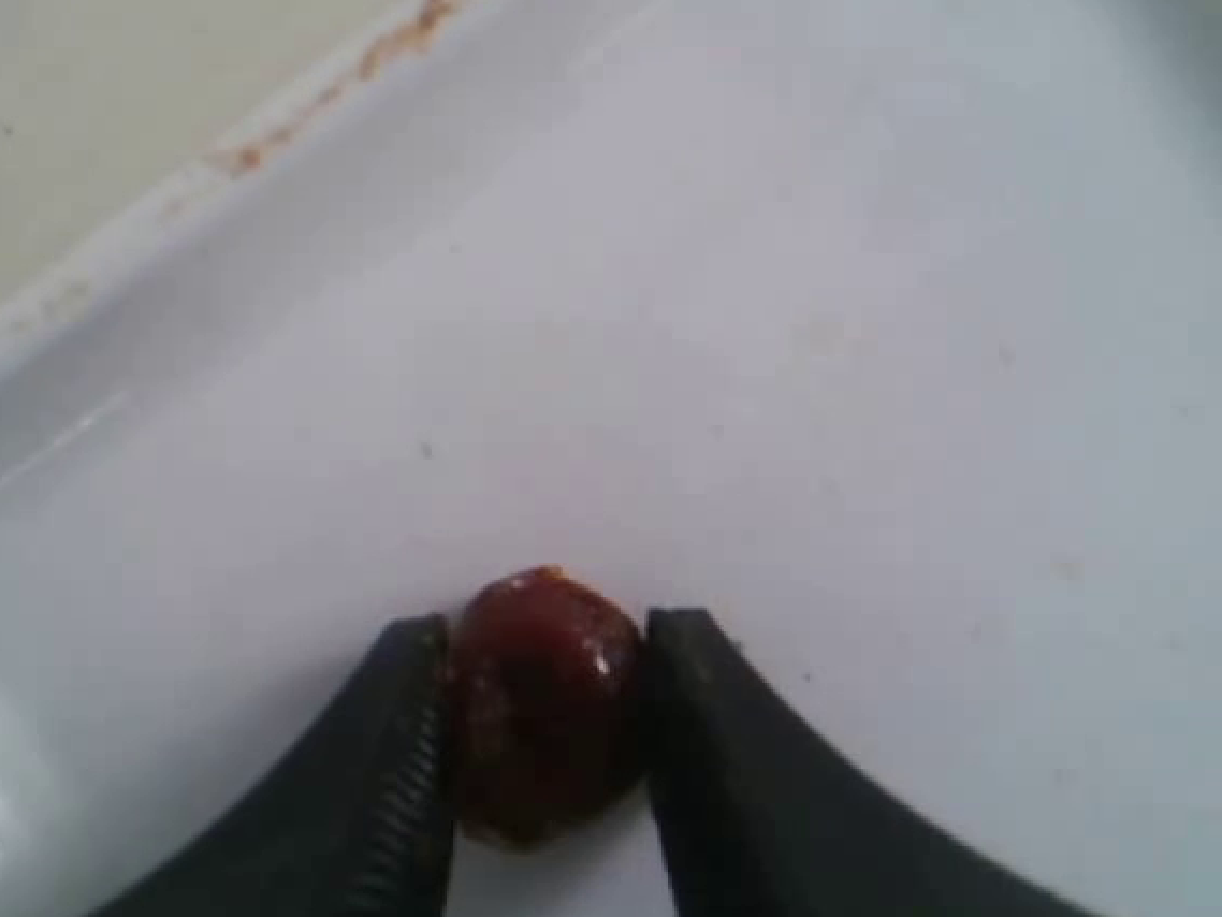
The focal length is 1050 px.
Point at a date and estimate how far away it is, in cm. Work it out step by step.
Position in the image: (535, 729)
Endpoints: (541, 568), (546, 840)
Size in the image = √((546 - 541)² + (840 - 568)²) = 272 px
Actual size ≈ 2.9 cm
Depth = focal length × actual size / size in the image = 1050 × 2.9 / 272 = 11.2 cm
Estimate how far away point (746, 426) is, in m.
0.124
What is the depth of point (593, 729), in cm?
11.2
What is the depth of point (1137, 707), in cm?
12.4
